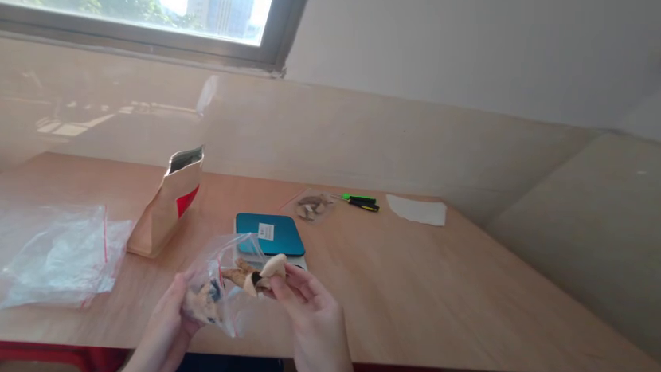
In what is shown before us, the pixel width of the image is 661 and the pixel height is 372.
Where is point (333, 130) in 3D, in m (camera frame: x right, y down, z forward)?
(0.007, -0.200, 0.711)

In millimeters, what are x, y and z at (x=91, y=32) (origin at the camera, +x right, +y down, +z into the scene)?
(-486, -432, 364)

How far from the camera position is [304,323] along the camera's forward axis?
0.27 metres

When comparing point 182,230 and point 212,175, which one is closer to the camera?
point 182,230

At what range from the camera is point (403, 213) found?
81.2 cm

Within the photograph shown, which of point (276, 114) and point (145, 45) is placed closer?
point (145, 45)

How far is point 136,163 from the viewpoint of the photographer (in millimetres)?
617

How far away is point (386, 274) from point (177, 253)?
0.40 meters

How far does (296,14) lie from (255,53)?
126mm

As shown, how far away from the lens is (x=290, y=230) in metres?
0.55

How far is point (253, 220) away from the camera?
21.32 inches

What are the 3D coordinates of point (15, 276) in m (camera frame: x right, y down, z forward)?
(-0.399, 0.167, 0.243)

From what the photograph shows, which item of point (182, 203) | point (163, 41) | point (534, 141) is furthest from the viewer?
point (534, 141)

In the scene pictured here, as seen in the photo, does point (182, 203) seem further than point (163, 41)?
No

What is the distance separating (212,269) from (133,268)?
0.21 m

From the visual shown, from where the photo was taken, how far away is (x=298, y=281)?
0.32 m

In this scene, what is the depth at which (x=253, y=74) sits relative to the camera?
53.6 centimetres

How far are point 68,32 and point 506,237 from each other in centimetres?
146.6

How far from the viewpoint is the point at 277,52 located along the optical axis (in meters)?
0.53

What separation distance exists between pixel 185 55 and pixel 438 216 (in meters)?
0.85

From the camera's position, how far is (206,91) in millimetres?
1142

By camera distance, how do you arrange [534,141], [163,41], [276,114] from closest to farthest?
[163,41]
[276,114]
[534,141]

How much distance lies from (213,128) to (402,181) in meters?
0.60
